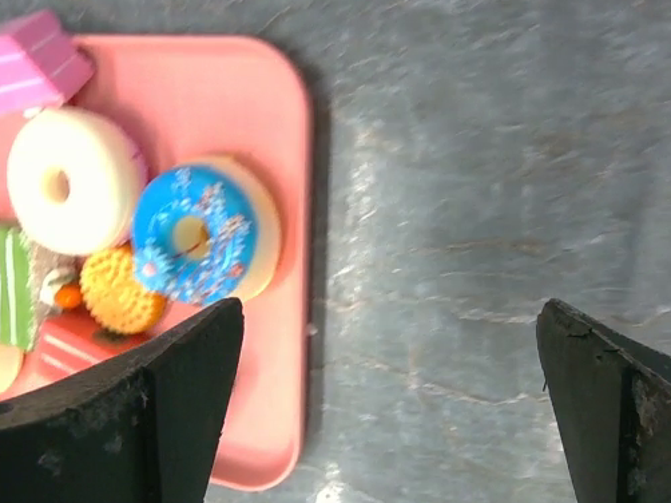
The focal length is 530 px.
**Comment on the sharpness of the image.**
The image is somewhat soft and blurry, with little fine detail.

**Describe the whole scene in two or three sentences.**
A pink tray with rounded corners sits on a dark grey, worn-looking surface and holds a jumble of colourful items, including two ring-shaped donuts. The right side of the surface is mostly empty. Two dark gripper fingers reach in from the bottom corners.

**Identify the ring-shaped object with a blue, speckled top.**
It is a donut, probably a toy one, with blue icing and sprinkles.

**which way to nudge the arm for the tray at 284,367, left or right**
left

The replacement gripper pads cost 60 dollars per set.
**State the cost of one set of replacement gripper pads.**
60 dollars

